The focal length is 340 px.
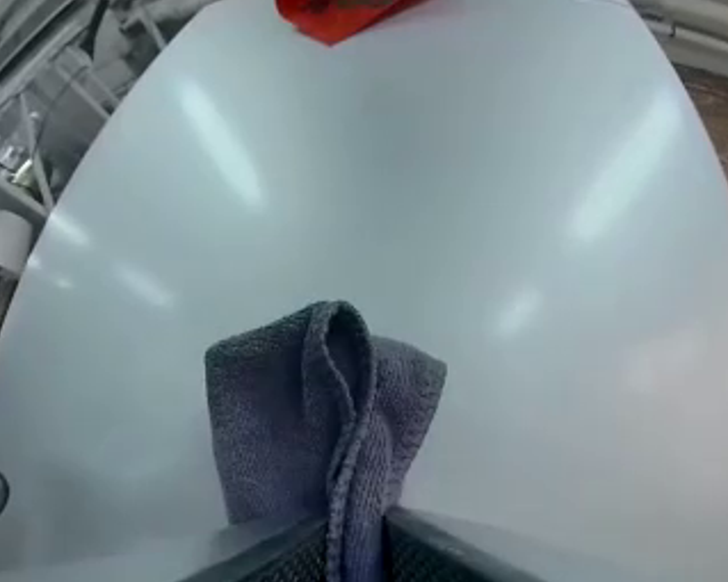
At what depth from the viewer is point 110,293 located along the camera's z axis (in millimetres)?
193

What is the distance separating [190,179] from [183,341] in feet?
0.39

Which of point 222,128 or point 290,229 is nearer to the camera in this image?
point 290,229

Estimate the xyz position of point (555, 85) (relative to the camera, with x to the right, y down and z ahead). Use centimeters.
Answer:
(12.0, -13.3, 19.1)

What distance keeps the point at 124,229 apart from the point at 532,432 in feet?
0.89

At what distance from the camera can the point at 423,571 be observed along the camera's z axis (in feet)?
0.24

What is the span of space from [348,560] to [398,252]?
12.5 cm

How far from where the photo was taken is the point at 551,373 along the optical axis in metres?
0.12

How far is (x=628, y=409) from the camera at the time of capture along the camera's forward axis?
110 mm

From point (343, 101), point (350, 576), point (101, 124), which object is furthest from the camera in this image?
point (101, 124)

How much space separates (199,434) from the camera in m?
0.14

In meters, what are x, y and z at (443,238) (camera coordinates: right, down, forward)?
(0.036, -0.024, 0.157)

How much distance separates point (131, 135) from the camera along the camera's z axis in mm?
278

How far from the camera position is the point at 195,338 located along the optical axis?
0.16 metres

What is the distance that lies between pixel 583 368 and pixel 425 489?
0.256 ft

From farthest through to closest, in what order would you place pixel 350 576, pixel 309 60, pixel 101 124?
pixel 101 124 → pixel 309 60 → pixel 350 576

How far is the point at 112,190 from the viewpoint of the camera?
0.24 metres

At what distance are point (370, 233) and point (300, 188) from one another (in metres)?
0.05

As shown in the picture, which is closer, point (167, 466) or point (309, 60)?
point (167, 466)

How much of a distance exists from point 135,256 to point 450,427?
0.21 meters

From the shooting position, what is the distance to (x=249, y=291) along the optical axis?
0.17m

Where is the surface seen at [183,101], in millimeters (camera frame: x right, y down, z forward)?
(-158, -173, 275)

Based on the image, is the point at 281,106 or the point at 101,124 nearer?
the point at 281,106
